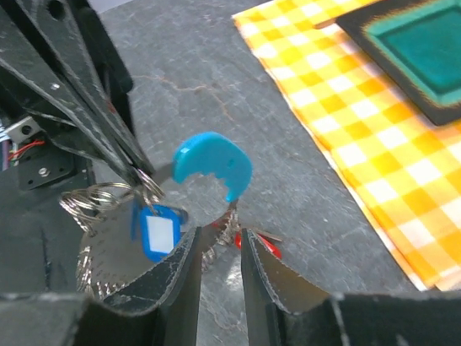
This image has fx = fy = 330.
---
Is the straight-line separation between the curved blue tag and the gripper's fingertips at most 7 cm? yes
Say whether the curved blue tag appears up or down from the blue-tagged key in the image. up
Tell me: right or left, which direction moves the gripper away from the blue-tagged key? right
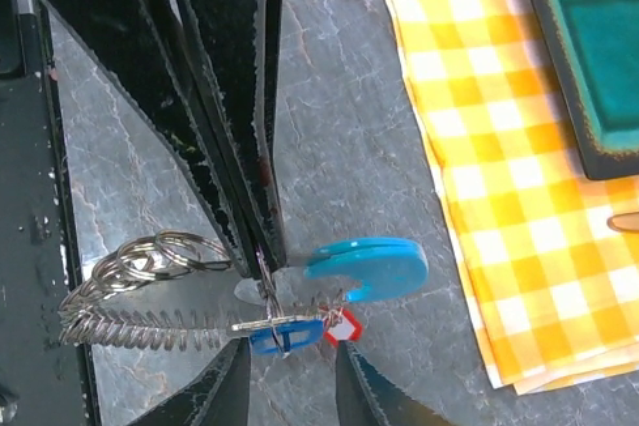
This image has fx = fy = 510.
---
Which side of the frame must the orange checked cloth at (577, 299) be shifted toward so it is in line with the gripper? left
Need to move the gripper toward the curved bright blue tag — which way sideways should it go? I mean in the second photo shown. right
